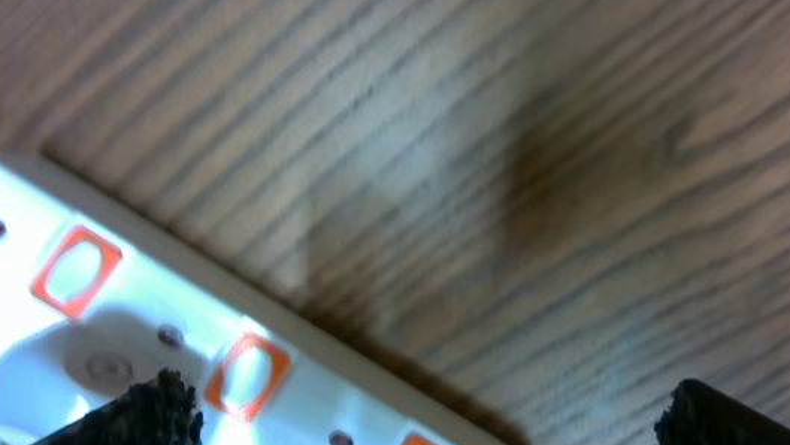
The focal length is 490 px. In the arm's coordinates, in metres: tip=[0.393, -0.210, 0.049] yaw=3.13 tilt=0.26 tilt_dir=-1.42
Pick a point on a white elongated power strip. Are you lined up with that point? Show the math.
White elongated power strip: at (102, 306)
Spot straight below the gripper: (445, 309)
Error right in the image ≈ -0.091 m
Error up in the image ≈ 0.006 m
Image right, in the arm's axes = (cos(yaw), sin(yaw)) = (cos(3.13), sin(3.13)) = (-1.000, 0.012)
Image up, in the arm's axes = (-sin(yaw), cos(yaw)) = (-0.012, -1.000)
Move = error right × image right + error up × image up = -0.091 × (-1.000, 0.012) + 0.006 × (-0.012, -1.000) = (0.091, -0.007) m
Goal = tip + move = (0.393, -0.210) + (0.091, -0.007) = (0.484, -0.217) m
Distance to move = √(0.091² + (-0.007)²) = 0.091 m
Lined up (within 0.02 m)? 0.091 ≥ 0.02, so no
